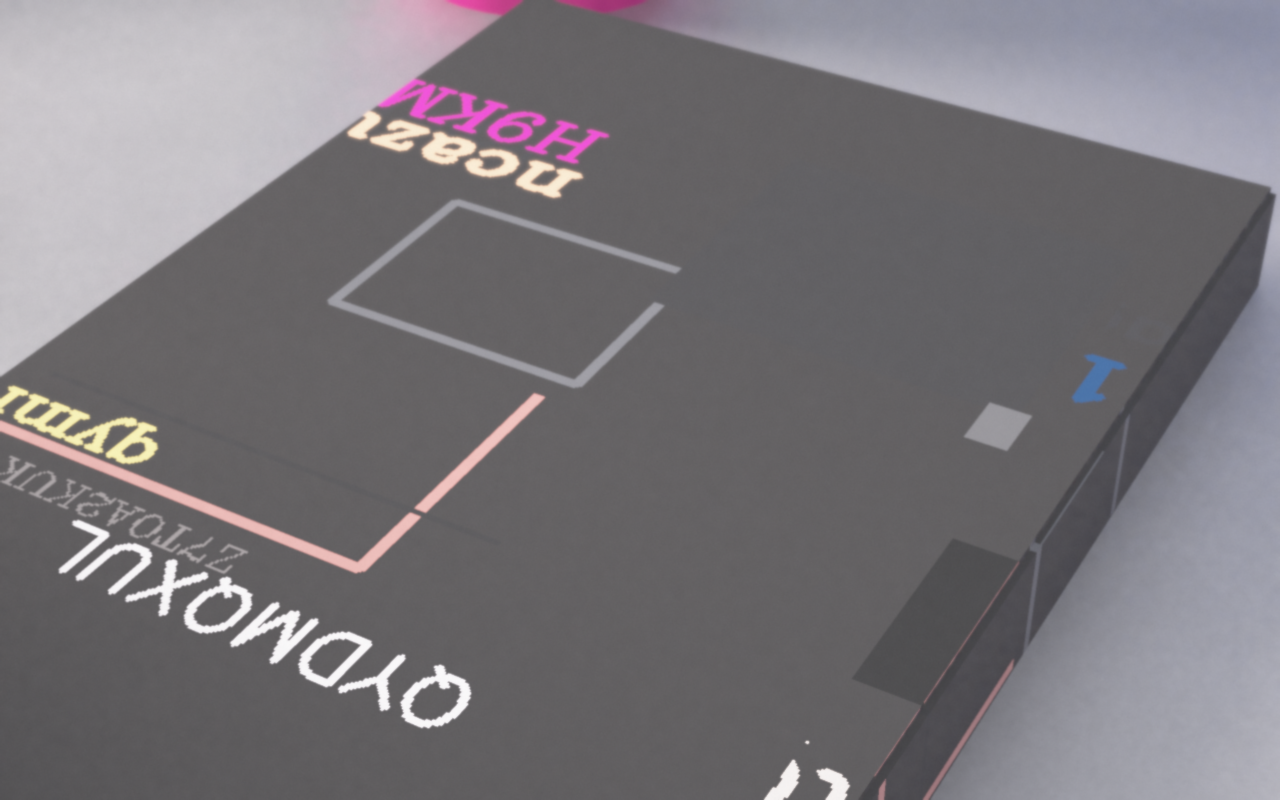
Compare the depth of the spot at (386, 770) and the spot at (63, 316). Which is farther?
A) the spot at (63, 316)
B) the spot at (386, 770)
A) the spot at (63, 316)
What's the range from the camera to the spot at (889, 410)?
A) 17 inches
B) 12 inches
B) 12 inches
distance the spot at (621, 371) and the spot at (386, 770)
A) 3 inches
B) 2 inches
A) 3 inches
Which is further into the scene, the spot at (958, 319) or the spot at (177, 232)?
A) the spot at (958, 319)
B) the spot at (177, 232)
B) the spot at (177, 232)
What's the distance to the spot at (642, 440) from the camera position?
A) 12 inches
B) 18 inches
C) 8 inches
A) 12 inches
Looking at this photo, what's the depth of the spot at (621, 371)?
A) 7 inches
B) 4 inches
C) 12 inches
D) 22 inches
C) 12 inches
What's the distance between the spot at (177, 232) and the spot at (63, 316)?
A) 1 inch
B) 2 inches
A) 1 inch
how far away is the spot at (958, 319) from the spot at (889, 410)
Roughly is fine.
1 inch
